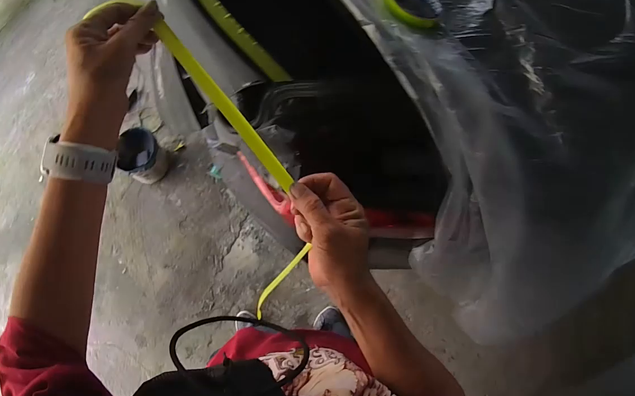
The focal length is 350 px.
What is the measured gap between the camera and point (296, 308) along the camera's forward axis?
1.40 metres

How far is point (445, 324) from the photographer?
1.48 meters

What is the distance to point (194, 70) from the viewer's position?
0.29m

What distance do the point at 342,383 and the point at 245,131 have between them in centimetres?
27.6

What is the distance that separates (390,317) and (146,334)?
1327 millimetres

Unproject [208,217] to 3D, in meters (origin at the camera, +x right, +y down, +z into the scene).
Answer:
(-0.477, 0.082, 1.465)

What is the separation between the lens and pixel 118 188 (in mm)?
1471

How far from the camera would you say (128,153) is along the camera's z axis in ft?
4.29

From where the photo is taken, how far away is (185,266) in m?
1.42

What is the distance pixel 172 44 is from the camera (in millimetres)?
279

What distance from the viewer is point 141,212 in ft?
4.72

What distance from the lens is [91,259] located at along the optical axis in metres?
0.27

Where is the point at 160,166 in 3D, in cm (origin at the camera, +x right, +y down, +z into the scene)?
(-67.9, -15.7, 141.3)

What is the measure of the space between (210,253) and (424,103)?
123.5cm

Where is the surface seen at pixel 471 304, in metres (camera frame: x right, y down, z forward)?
(0.464, 0.296, 0.920)

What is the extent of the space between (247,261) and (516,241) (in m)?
1.08
